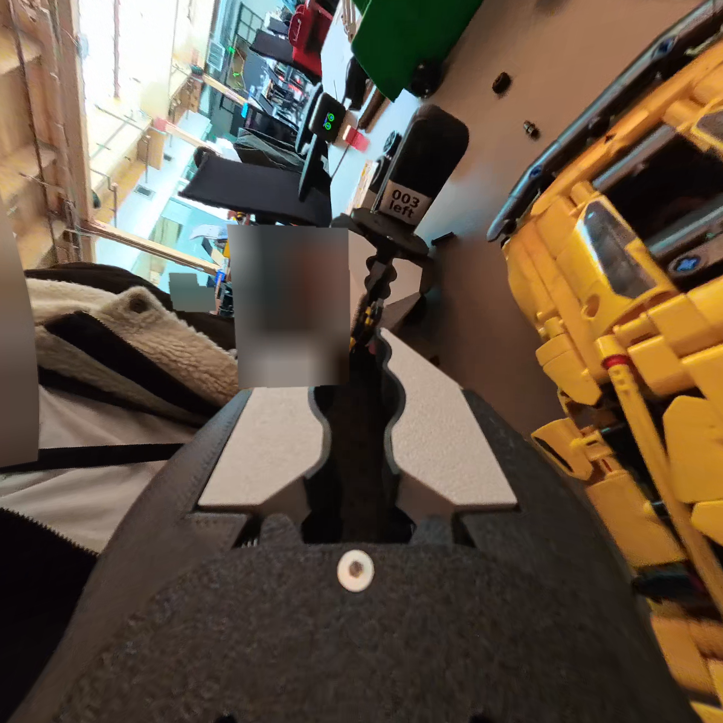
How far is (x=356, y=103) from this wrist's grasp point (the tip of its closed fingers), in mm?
657

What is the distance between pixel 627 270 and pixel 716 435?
0.169ft

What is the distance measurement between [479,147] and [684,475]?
0.962ft

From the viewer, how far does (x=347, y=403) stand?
313 mm

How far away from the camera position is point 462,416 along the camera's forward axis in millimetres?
85

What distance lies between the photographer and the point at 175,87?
186.70 inches

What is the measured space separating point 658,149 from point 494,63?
26.3cm

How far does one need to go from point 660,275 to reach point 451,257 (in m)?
0.189

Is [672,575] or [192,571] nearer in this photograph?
[192,571]

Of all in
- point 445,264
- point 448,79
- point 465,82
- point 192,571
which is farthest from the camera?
point 448,79

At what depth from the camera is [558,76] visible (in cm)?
21.3

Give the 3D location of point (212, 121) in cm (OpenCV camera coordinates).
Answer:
(-242.1, -390.5, 494.3)

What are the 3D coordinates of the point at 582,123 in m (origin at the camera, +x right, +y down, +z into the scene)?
(0.093, -0.100, 0.128)

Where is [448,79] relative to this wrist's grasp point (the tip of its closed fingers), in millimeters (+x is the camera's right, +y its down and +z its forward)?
(98, -302, 189)

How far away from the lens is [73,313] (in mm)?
256

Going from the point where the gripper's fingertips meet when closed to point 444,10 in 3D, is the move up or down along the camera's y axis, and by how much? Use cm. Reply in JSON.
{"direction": "up", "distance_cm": 35.6}

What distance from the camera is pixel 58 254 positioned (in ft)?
16.029

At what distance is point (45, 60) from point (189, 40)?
1965 mm

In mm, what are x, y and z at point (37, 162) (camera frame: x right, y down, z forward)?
(-4077, -2502, 3821)

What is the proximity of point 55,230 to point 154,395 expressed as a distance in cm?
641.3

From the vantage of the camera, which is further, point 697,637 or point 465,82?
point 465,82

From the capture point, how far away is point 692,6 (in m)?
0.152

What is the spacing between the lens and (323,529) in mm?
271

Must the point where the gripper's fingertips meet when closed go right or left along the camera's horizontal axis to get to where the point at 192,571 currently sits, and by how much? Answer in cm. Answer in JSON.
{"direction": "left", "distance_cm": 2.7}

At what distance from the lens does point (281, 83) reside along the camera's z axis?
163.25 inches

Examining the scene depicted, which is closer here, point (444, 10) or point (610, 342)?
point (610, 342)

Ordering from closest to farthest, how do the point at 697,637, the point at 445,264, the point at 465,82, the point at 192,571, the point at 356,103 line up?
the point at 192,571, the point at 697,637, the point at 445,264, the point at 465,82, the point at 356,103
